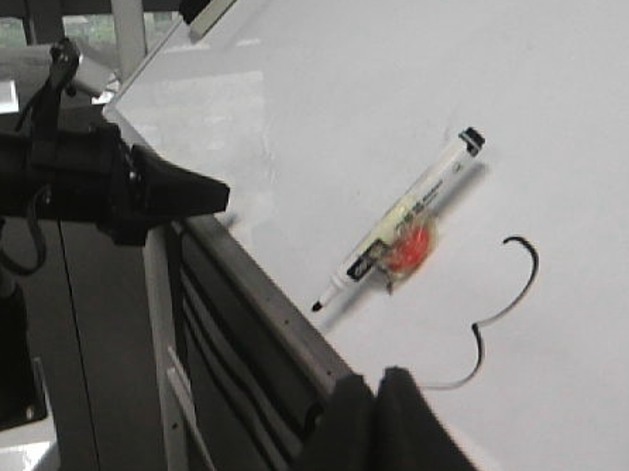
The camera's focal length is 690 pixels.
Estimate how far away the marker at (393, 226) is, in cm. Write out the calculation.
Physical size ≈ 13.7 cm
Edges: (318, 310), (478, 134)
Size in the image = sqrt((478 - 318)^2 + (310 - 134)^2) = 238 px
Depth = focal length * physical size / size in the image = 690 * 13.7 / 238 = 39.7 cm
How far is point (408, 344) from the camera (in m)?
0.37
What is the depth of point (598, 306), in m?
0.31
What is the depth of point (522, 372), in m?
0.31
